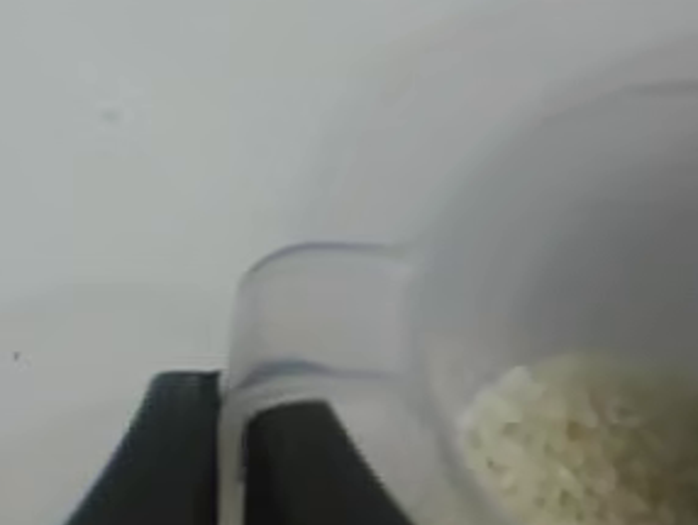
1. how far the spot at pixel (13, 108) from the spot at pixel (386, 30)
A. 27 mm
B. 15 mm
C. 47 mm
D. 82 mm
D
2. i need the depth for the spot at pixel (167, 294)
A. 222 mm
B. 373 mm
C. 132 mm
A
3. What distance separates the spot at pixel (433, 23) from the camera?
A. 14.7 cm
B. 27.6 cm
B
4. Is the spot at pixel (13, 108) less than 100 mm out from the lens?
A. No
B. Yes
A
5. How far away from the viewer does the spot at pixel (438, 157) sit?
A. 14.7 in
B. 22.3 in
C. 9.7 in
C
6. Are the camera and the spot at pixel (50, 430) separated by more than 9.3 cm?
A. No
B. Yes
B
